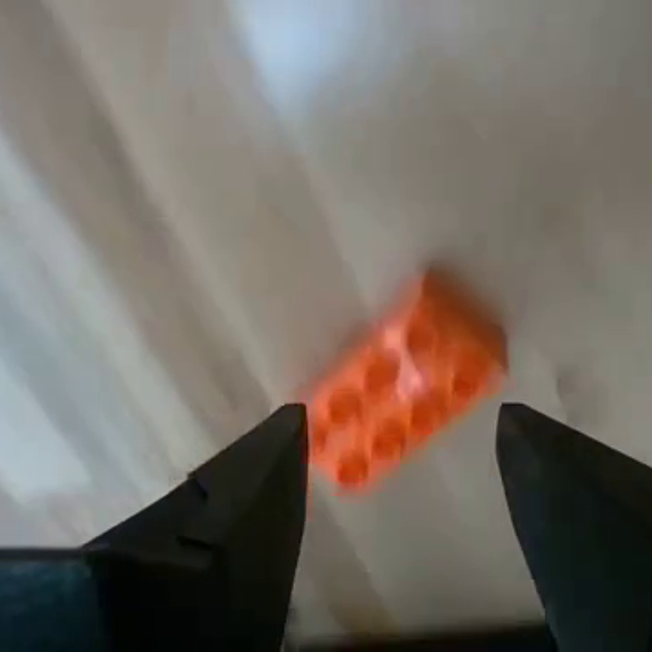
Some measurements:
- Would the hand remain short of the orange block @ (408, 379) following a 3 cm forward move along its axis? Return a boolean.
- True
